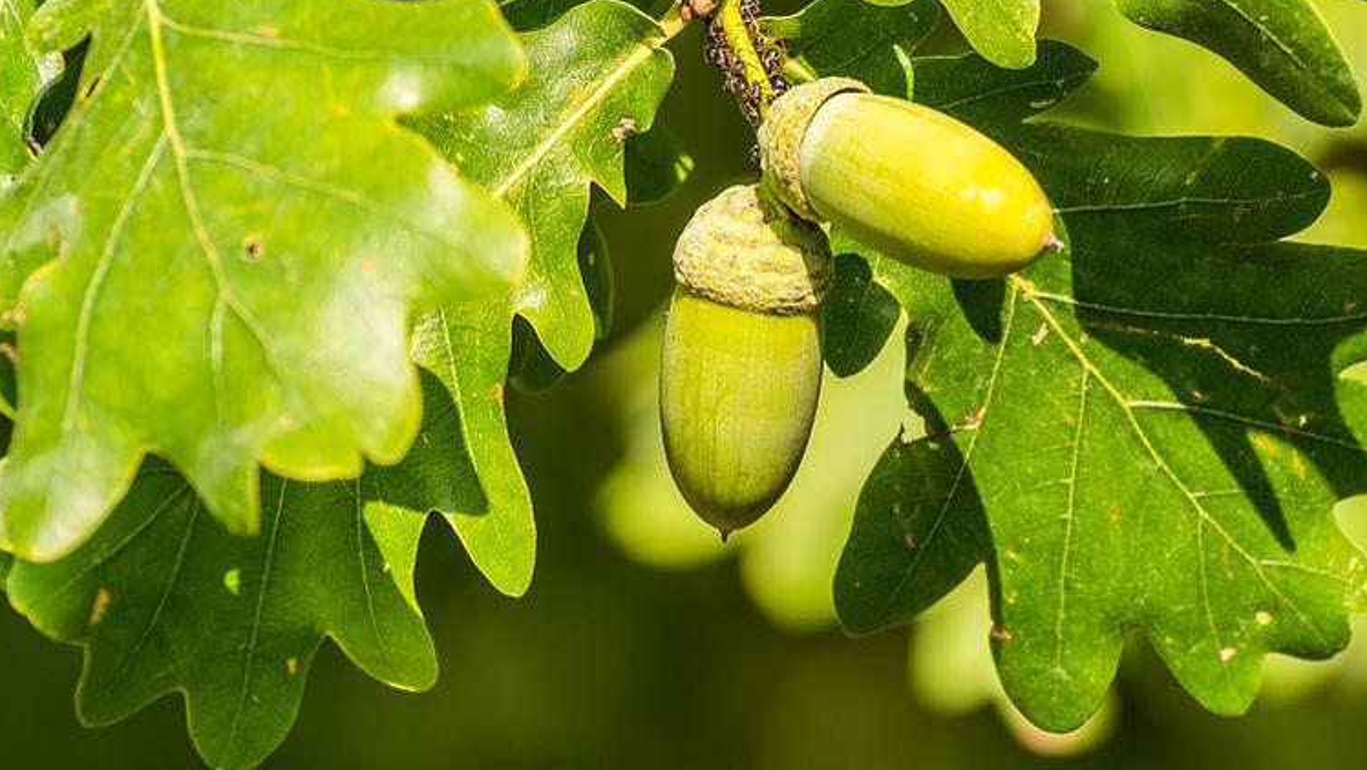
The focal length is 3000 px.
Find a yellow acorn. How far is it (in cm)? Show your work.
Location: (741, 352)
Endpoints: (724, 536), (753, 185)
Apparent span = √((753 - 724)² + (536 - 185)²) = 352 px
Real span ≈ 3.3 cm
Distance = focal length × real span / apparent span = 3000 × 3.3 / 352 = 28.1 cm
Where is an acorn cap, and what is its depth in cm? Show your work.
Location: (753, 253)
Endpoints: (684, 233), (834, 277)
Apparent span = √((834 - 684)² + (277 - 233)²) = 156 px
Real span ≈ 1.5 cm
Distance = focal length × real span / apparent span = 3000 × 1.5 / 156 = 28.8 cm
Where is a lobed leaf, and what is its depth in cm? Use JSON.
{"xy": [223, 198], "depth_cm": 24.4}
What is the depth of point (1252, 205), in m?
0.299
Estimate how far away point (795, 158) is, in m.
0.278
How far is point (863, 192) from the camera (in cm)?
26.8
